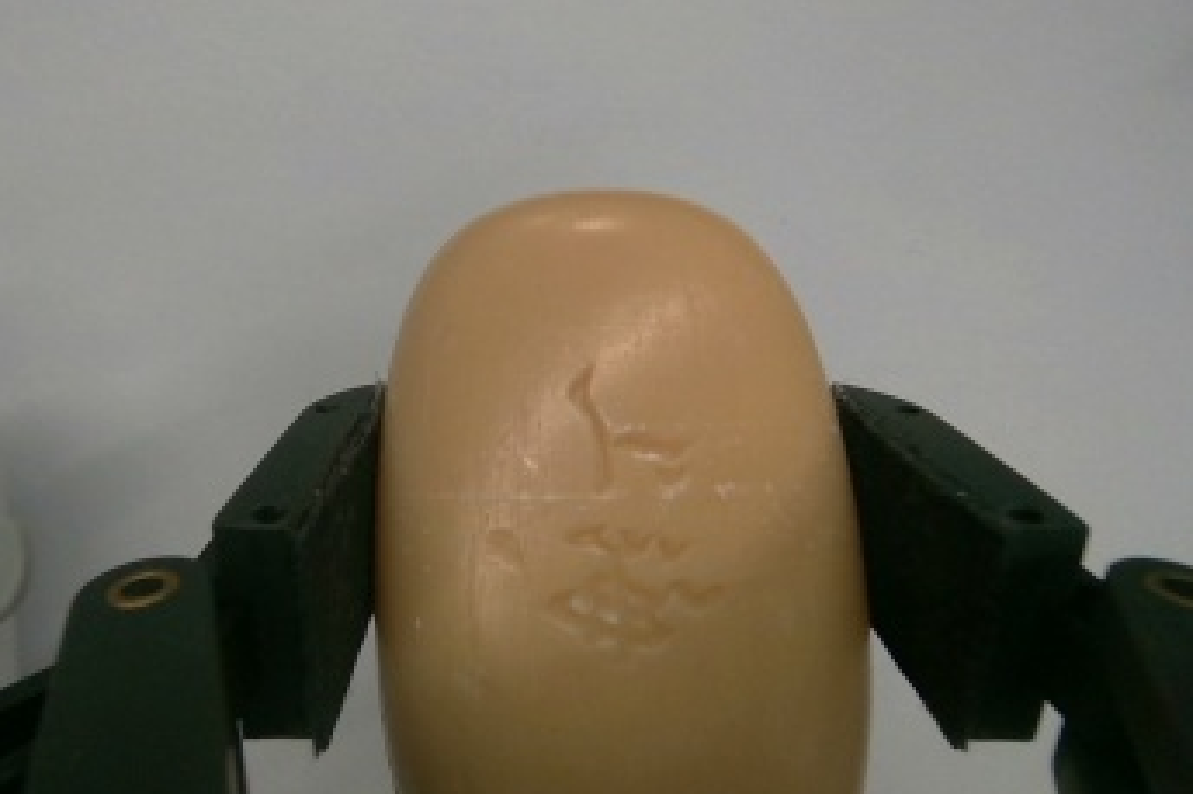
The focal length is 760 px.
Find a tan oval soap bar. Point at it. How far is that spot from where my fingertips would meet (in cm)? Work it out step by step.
Where the fingertips would meet: at (591, 445), depth ≈ 11.4 cm
Tan oval soap bar: at (625, 625), depth ≈ 7.4 cm
Ahead = object depth − fingertip depth = 7.4 − 11.4 = -4.0 cm
Right of the fingertips ≈ 0.0 cm
Down from the fingertips ≈ 1.5 cm
Straight-line distance = √(ahead² + right² + down²) = √((-4.0)² + 0.0² + 1.5²) = 4.3 cm
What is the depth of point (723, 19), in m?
0.275
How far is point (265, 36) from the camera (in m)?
0.259
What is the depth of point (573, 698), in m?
0.073
